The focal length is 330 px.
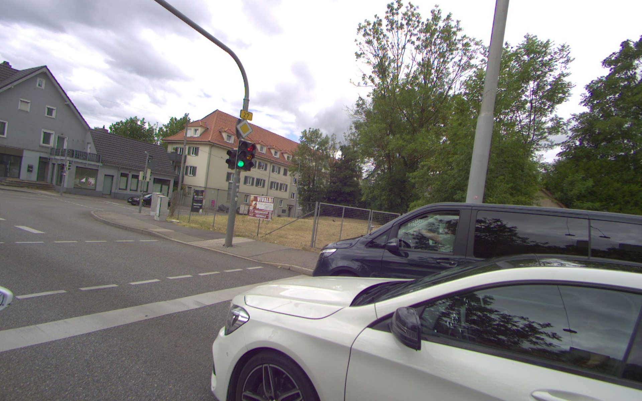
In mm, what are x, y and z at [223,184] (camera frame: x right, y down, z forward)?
(-15050, -3704, 50368)

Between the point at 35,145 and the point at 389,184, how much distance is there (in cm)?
3581

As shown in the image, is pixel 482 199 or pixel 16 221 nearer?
pixel 482 199

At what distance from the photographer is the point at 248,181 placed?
54.9 m

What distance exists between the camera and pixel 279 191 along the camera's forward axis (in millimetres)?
62248

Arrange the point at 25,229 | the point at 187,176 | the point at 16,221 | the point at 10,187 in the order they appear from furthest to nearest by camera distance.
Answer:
the point at 187,176 > the point at 10,187 > the point at 16,221 > the point at 25,229

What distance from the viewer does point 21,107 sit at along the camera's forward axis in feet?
107

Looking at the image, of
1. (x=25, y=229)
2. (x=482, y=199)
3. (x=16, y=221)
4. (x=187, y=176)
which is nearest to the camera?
(x=482, y=199)

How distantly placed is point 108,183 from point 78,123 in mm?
7275

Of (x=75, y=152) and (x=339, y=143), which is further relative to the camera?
(x=339, y=143)

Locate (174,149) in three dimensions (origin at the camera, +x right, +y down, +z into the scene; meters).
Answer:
(-22.53, -8.83, 50.18)

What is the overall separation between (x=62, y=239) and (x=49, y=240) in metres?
0.32

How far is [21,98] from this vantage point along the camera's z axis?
32459 millimetres

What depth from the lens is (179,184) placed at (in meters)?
43.5

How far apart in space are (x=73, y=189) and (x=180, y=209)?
24.6 meters

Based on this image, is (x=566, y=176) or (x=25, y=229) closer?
(x=25, y=229)

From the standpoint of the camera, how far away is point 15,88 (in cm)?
3198

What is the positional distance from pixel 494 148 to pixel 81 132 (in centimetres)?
4291

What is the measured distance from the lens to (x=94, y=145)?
119 ft

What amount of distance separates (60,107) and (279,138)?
36.9 meters

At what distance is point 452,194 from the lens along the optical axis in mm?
10653

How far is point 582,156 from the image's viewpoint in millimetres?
21388

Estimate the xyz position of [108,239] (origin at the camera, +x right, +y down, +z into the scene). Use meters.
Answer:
(-6.10, 0.83, 9.40)
